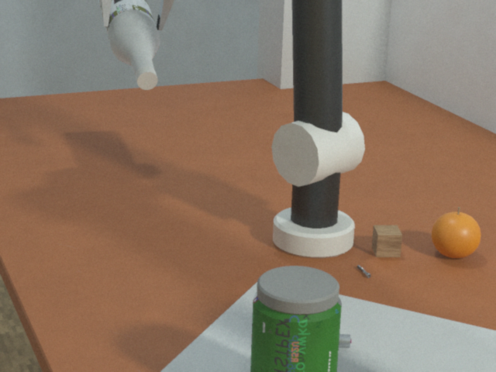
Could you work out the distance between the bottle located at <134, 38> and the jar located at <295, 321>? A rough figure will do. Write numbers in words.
two feet
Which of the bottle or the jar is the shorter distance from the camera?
the jar
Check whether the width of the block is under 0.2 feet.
yep
